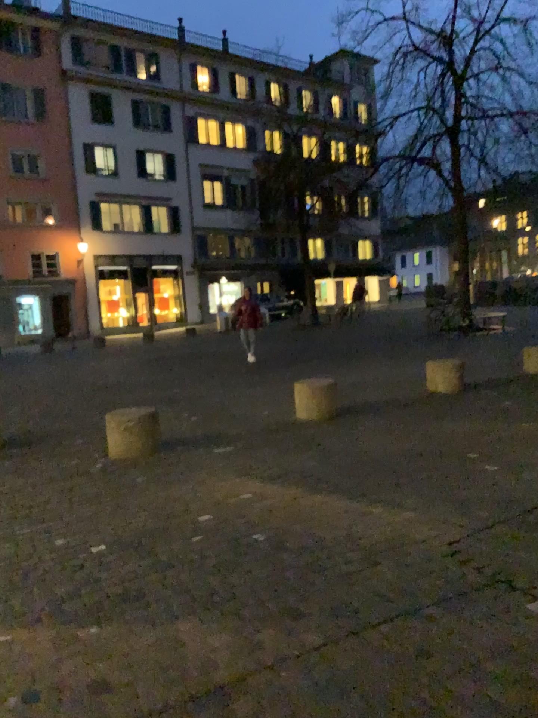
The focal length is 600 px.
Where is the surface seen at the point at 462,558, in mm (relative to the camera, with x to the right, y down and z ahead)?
(978, 1040, 2998)

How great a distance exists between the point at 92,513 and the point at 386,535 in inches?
76.8

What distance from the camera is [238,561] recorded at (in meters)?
3.07

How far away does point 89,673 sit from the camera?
2.20 metres

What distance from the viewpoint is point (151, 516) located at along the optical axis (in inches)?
151

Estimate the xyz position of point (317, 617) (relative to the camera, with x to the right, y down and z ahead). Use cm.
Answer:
(20, 110, 247)

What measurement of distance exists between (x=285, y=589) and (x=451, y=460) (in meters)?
2.48

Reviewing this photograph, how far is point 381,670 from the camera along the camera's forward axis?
209 cm

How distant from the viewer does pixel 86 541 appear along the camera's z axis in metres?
3.49

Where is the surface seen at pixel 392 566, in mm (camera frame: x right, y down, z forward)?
(614, 1061, 2938)

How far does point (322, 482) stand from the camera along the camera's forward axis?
4.39 meters

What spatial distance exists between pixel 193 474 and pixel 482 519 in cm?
223

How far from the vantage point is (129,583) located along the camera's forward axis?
2904mm

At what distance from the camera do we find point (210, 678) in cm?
210

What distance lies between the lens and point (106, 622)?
2.56 metres
